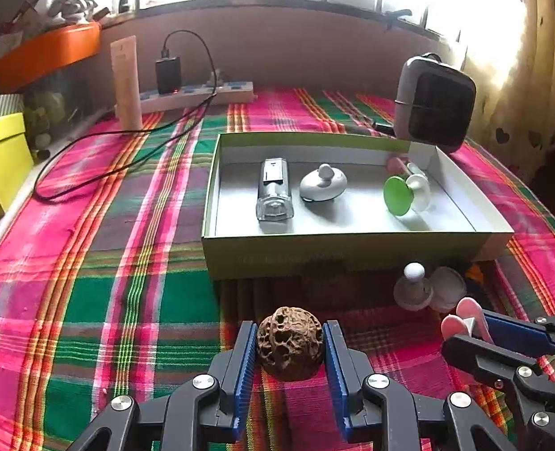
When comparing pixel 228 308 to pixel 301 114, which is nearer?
pixel 228 308

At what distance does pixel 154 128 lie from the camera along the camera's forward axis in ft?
1.189

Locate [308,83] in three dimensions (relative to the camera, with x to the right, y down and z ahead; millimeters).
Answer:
(69, -333, 581)

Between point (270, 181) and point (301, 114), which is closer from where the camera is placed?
point (270, 181)

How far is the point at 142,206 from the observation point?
22.0 cm

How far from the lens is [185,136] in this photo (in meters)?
0.329

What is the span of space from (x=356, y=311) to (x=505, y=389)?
0.321 feet

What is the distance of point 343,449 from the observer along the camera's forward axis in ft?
0.306

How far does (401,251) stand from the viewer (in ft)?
0.532

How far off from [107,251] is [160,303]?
71mm

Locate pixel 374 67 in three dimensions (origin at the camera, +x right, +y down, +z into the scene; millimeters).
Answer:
(231, -397, 569)

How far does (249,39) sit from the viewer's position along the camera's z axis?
1.650 feet

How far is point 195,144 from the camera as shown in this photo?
308 mm

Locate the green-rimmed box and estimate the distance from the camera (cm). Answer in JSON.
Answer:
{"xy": [334, 252], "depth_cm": 15.6}

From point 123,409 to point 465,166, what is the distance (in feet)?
1.478

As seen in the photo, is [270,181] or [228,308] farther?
[270,181]

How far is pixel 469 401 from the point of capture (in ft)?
0.174

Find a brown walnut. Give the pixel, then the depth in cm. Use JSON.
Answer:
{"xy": [289, 349], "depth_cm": 9.5}

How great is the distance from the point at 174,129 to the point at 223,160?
146mm
